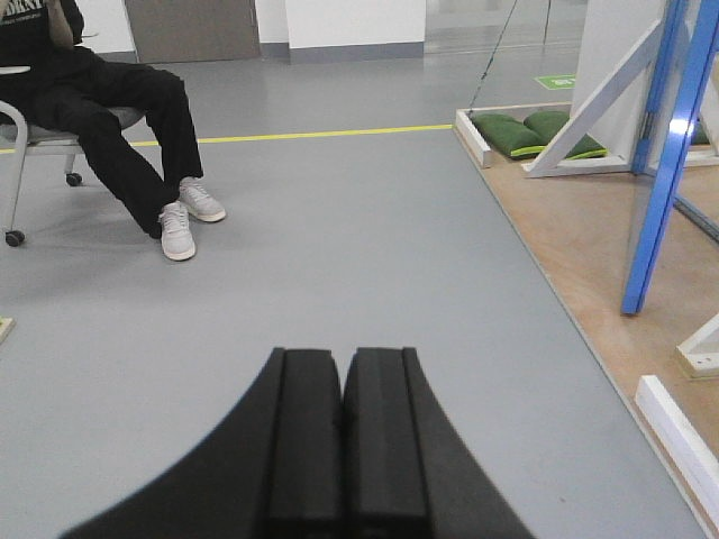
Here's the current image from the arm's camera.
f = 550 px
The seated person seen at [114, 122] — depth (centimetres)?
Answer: around 163cm
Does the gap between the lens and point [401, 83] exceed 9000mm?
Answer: no
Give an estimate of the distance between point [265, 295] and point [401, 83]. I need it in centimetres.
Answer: around 223cm
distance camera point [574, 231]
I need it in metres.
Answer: around 1.84m
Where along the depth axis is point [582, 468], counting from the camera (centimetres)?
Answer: around 111cm
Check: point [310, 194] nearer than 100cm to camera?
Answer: no
